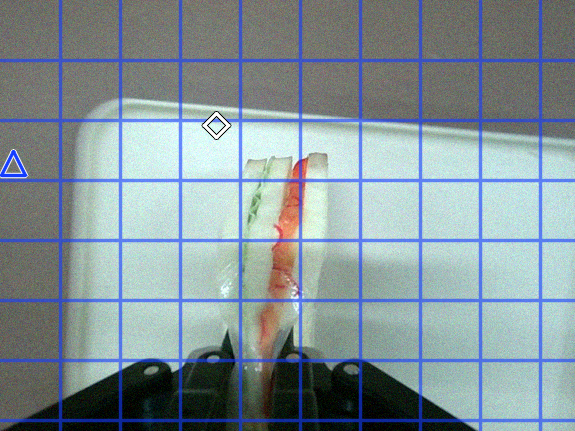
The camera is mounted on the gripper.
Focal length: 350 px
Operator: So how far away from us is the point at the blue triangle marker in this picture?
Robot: 24.7 cm
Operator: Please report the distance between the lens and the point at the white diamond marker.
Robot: 24.8 cm
